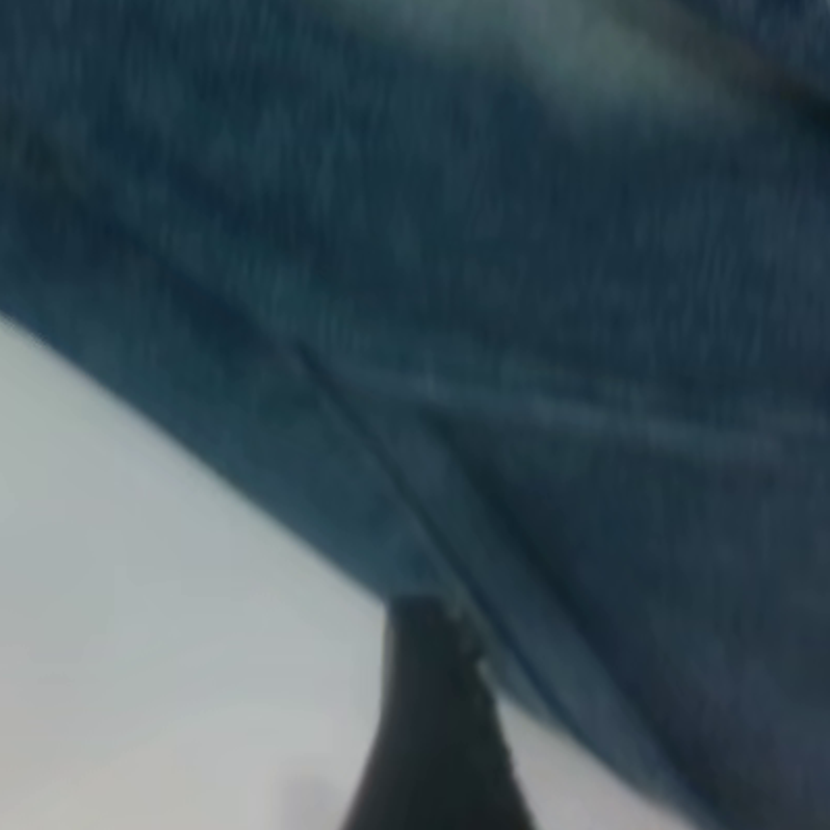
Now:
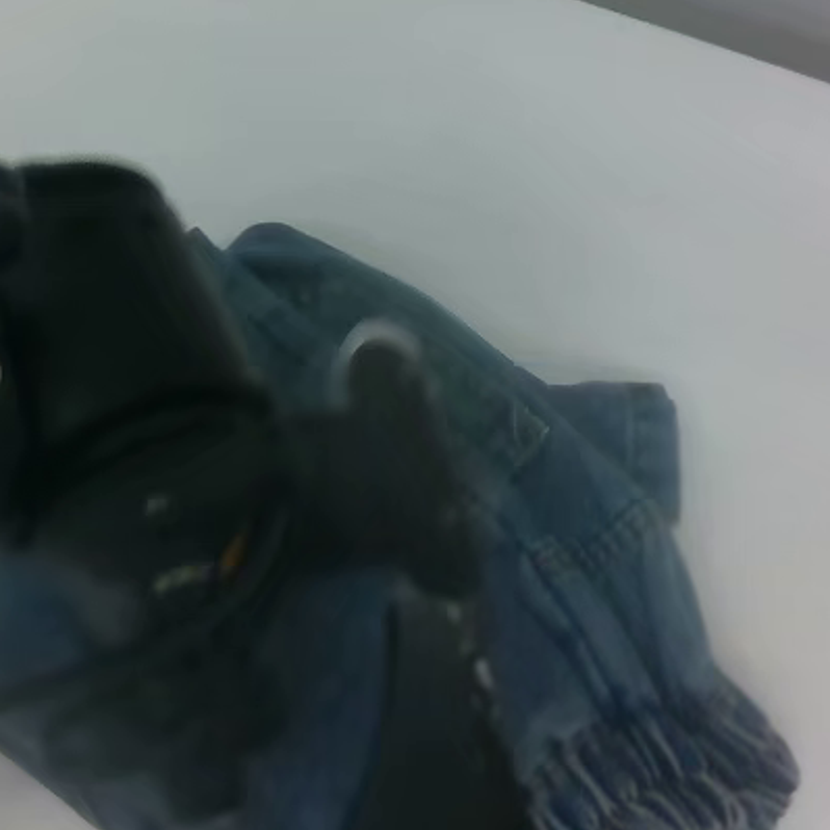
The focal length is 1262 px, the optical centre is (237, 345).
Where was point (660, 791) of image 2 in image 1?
out of view
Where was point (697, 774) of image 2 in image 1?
out of view
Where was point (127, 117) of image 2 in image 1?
out of view
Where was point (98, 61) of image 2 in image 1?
out of view
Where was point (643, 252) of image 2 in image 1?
out of view
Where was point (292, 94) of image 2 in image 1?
out of view
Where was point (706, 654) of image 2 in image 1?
out of view
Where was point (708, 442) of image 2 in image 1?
out of view
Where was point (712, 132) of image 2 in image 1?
out of view
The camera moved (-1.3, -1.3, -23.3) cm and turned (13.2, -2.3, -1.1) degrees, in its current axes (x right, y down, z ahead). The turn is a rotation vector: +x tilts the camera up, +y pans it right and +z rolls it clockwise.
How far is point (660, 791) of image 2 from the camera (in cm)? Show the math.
Match in image 1: out of view, so can't triangulate
Estimated depth ≈ 38.9 cm
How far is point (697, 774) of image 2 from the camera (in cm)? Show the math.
Match in image 1: out of view, so can't triangulate
Estimated depth ≈ 39.5 cm
